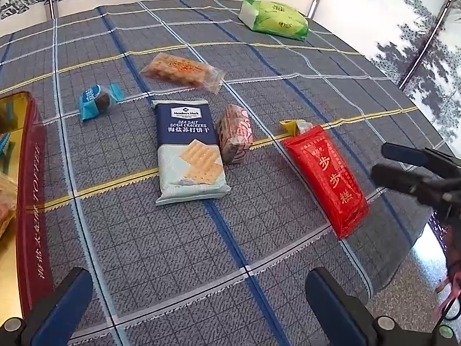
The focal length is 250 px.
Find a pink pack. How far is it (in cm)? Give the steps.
Location: (234, 134)
Endpoints: (217, 136), (252, 130)
Apparent span = √((252 − 217)² + (136 − 130)²) = 36 px
Actual span ≈ 3.2 cm
Distance from the camera = focal length × actual span ÷ apparent span = 250 × 3.2 ÷ 36 = 22.2 cm
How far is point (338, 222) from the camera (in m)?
0.211
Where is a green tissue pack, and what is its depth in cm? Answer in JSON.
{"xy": [274, 19], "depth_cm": 41.2}
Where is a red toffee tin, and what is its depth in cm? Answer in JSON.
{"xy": [32, 180], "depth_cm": 16.8}
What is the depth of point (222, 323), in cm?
16.4
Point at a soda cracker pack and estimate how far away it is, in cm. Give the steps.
Location: (189, 153)
Endpoints: (157, 152), (219, 150)
Apparent span = √((219 − 157)² + (152 − 150)²) = 62 px
Actual span ≈ 5.5 cm
Distance from the camera = focal length × actual span ÷ apparent span = 250 × 5.5 ÷ 62 = 22.2 cm
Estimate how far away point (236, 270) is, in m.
0.186
